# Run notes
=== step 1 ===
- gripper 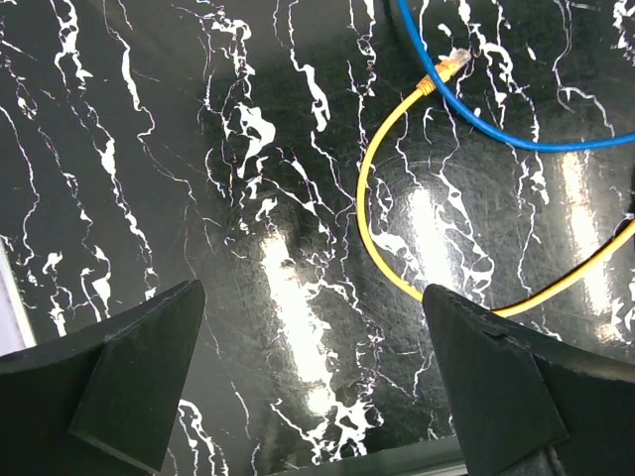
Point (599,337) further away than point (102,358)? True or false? True.
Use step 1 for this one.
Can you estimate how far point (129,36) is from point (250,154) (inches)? Best guess: 5.3 inches.
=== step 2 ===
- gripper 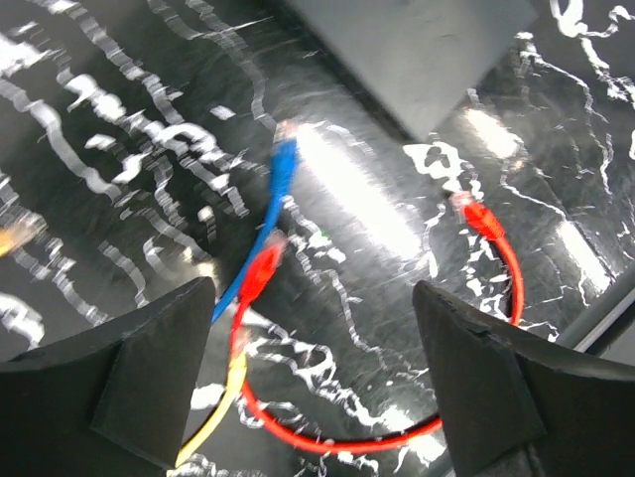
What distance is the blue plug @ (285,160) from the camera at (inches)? Its depth is about 8.9 inches.
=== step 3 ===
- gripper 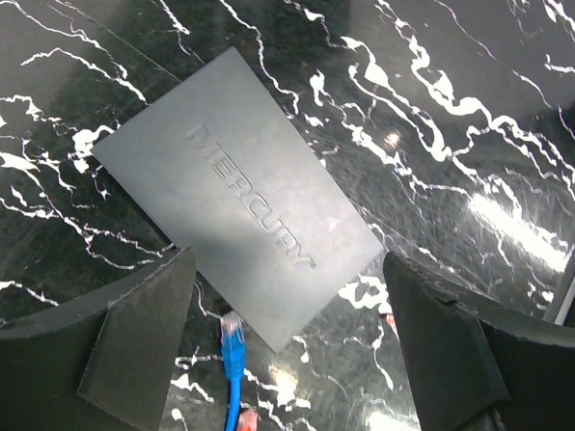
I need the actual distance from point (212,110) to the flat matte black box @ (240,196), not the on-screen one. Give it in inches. Around 2.0 inches.
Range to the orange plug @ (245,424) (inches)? The orange plug @ (245,424) sits about 9.5 inches away.
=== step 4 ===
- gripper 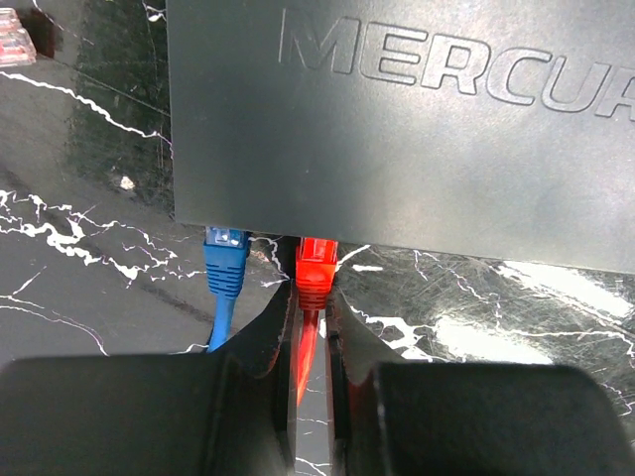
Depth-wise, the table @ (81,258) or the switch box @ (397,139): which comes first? That would be the switch box.
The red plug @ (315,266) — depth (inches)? Somewhere near 5.1 inches.
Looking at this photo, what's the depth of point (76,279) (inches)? Roughly 5.8 inches.
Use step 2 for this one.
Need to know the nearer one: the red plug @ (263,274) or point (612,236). Closer: the red plug @ (263,274)
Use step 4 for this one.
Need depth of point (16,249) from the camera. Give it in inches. I'd estimate 5.5 inches.
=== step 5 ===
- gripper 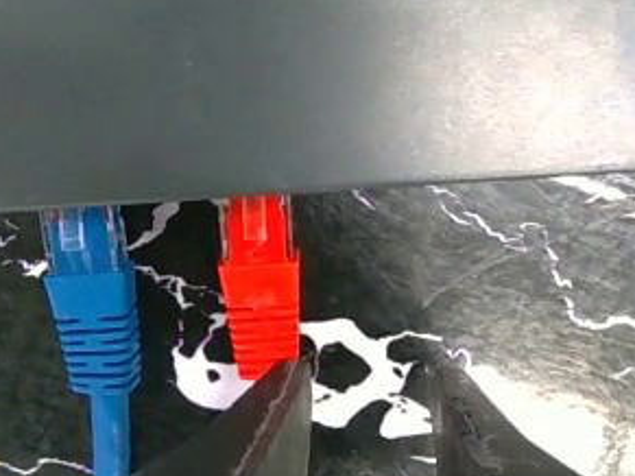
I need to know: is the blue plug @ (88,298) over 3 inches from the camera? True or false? True.
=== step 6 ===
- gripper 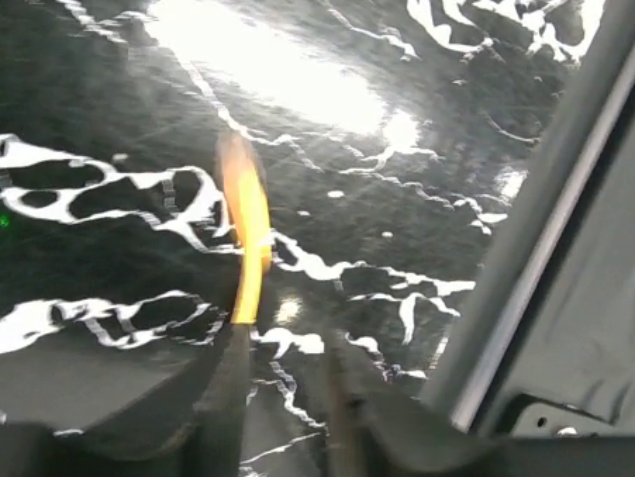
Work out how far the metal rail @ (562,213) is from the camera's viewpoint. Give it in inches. It's roughly 10.5 inches from the lens.
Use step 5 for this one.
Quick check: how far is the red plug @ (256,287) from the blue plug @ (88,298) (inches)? It comes to 1.1 inches.
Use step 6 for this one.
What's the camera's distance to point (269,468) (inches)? The camera is 9.5 inches from point (269,468).
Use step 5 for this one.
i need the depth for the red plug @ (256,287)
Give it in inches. Close to 5.9 inches.
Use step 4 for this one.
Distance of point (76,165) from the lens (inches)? Roughly 4.8 inches from the viewpoint.
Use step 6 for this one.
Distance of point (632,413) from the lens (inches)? Looks like 12.1 inches.
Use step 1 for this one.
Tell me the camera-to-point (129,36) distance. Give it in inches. 12.1 inches, roughly.
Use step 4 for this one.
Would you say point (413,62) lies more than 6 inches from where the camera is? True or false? False.
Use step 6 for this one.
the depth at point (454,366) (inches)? The depth is 10.4 inches.
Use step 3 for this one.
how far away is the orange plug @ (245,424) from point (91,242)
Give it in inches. I'd say 5.9 inches.
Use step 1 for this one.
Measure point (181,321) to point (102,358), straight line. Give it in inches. About 1.8 inches apart.
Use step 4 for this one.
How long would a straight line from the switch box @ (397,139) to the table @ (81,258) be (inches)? roughly 4.8 inches
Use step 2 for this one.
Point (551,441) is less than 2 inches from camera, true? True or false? False.
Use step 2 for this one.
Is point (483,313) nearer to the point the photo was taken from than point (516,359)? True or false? False.
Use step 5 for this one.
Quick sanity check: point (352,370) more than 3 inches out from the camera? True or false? True.
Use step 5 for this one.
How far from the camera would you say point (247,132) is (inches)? Point (247,132) sits about 5.1 inches away.
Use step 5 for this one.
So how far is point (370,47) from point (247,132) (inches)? roughly 0.9 inches
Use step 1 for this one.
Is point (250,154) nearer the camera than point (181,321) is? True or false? False.
